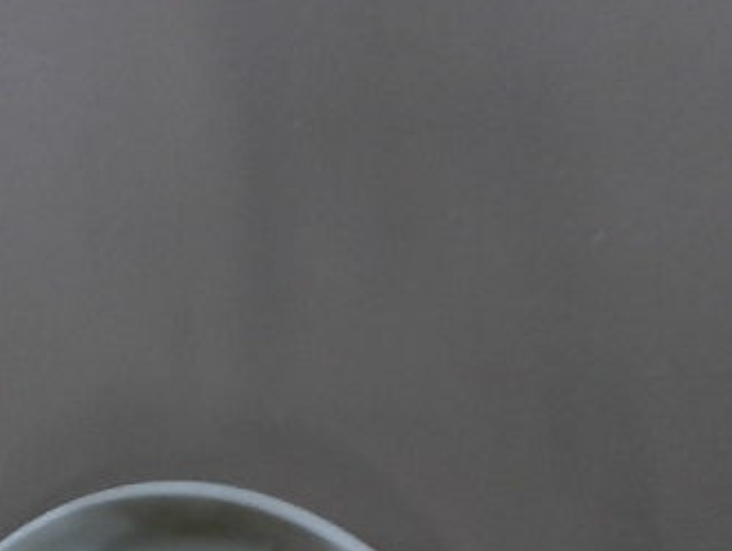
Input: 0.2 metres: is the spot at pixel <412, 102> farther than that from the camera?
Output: Yes.
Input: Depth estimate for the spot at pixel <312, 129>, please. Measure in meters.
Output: Its depth is about 0.293 metres.
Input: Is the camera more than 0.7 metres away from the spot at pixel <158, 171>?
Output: No.
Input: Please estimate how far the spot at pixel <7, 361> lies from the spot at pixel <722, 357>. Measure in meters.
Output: Roughly 0.210 metres in a straight line.
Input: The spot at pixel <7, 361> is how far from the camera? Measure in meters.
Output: I'd say 0.318 metres.
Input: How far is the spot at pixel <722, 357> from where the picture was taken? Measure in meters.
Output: Roughly 0.243 metres.
